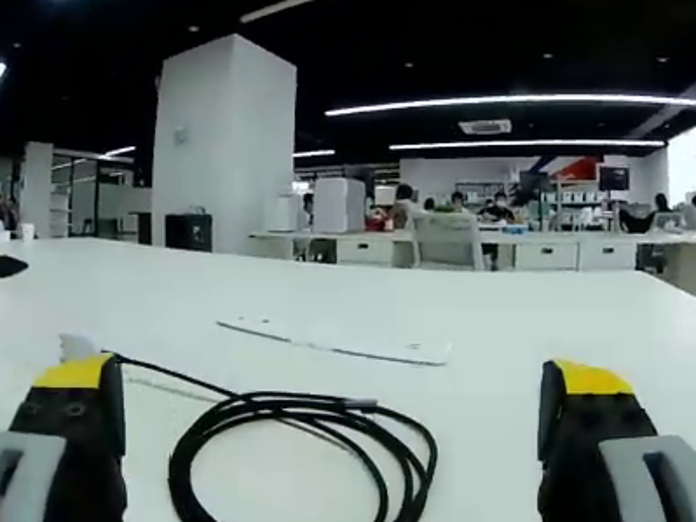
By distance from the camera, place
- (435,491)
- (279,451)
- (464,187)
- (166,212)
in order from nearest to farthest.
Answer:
(435,491), (279,451), (166,212), (464,187)

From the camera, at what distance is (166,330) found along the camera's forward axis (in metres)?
0.44

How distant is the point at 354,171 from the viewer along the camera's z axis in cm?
532.2

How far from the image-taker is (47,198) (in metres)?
5.23

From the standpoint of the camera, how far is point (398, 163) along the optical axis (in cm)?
548.0

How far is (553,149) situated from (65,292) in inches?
235.75

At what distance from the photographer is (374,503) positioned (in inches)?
6.73

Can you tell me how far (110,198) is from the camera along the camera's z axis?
4.78 m

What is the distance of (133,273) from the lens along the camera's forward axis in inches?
32.59

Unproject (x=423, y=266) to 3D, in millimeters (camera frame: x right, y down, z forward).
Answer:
(438, 36, 2129)

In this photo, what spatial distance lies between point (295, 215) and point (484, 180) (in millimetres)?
3329

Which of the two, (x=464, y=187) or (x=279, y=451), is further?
(x=464, y=187)

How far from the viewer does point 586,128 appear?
4.63 metres

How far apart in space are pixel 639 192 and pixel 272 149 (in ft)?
18.55

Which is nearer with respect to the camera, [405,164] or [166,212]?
[166,212]

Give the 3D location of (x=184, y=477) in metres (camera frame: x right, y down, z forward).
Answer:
(-0.090, 0.128, 0.170)

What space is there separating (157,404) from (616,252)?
2426 millimetres

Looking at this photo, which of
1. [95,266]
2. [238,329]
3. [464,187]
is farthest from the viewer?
[464,187]

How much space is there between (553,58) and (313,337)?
4312mm

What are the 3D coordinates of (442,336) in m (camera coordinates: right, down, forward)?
(0.121, 0.099, 0.460)

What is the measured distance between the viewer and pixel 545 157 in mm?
4929

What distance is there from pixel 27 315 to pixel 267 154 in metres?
3.28
